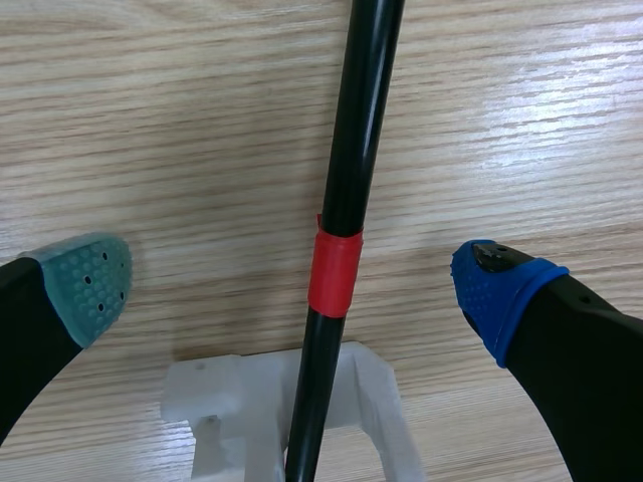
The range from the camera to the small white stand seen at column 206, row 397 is 14 centimeters.
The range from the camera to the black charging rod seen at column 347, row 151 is 10 centimeters.
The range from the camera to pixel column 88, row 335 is 10 centimeters.
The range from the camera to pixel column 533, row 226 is 15 centimeters.
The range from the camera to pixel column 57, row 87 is 10 centimeters.
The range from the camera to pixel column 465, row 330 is 17 centimeters.
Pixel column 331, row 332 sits 12 centimeters from the camera.
